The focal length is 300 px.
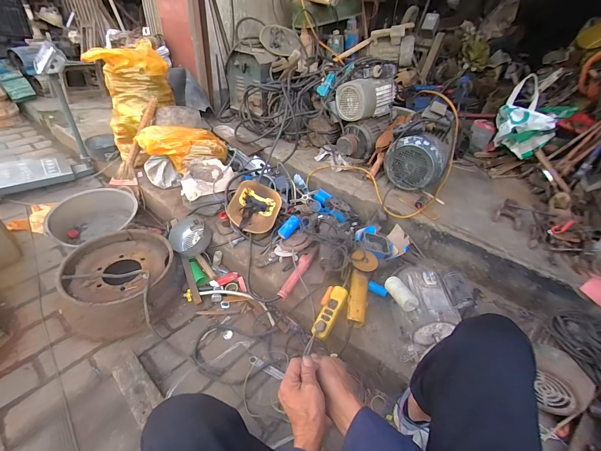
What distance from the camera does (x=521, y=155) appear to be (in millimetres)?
1537

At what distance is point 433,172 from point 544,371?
78.3cm

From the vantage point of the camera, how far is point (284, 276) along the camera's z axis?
1.199 meters

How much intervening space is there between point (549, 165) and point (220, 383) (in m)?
1.706

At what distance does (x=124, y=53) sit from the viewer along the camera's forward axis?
1.463 m

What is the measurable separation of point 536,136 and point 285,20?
5.765ft

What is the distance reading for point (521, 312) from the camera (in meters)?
1.077

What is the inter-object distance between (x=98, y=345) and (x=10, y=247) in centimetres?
69.7

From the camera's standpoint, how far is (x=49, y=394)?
3.134 feet

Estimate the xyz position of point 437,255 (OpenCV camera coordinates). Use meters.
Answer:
(0.579, 0.125, 1.249)

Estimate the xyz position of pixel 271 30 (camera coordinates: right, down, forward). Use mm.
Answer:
(-181, -1208, 1830)

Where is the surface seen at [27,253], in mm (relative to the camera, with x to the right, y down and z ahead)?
(-1311, 135, 1421)

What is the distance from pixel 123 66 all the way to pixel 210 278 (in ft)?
3.881

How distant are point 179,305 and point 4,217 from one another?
3.739 feet

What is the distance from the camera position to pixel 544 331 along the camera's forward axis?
81.4cm

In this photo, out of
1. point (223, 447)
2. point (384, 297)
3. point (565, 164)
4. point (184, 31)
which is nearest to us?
point (223, 447)

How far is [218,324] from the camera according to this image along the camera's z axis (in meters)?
1.178

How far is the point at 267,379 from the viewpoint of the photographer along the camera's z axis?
1.046 meters

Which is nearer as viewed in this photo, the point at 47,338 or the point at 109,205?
the point at 47,338

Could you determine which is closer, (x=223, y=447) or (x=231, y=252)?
(x=223, y=447)

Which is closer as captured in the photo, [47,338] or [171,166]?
[47,338]

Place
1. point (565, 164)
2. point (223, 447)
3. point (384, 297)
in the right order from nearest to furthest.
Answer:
point (223, 447) → point (384, 297) → point (565, 164)

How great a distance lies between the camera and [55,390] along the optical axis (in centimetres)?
96.9
